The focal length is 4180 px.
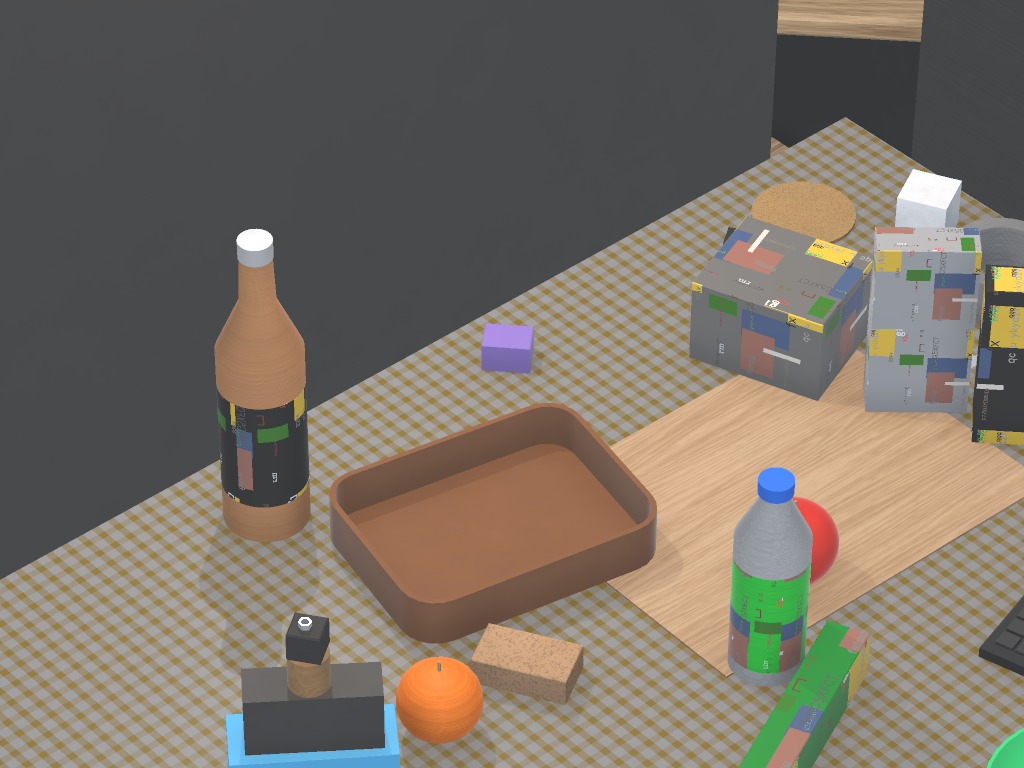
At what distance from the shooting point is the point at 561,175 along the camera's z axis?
401.3cm

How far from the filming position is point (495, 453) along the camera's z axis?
3682 mm

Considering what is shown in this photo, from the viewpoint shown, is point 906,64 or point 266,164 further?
point 906,64

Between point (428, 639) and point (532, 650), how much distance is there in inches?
3.77

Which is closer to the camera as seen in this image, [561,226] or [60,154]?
[60,154]

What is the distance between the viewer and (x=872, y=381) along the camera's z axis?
12.205 ft

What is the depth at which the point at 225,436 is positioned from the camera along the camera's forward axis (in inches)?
139.90

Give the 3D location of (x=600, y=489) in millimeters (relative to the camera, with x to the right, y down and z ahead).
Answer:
(77, 92, 3657)

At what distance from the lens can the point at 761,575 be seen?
3395 millimetres

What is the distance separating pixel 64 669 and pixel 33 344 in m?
0.31

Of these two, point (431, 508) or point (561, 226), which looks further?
point (561, 226)

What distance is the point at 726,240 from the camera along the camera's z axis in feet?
12.77

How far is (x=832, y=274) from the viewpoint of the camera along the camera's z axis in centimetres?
375.4

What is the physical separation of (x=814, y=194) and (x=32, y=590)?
0.89 metres

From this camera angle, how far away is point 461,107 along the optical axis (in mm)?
3859

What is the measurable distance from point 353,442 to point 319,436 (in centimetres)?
3.1

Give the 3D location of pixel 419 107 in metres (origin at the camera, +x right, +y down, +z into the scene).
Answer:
(-0.084, -0.252, 3.818)
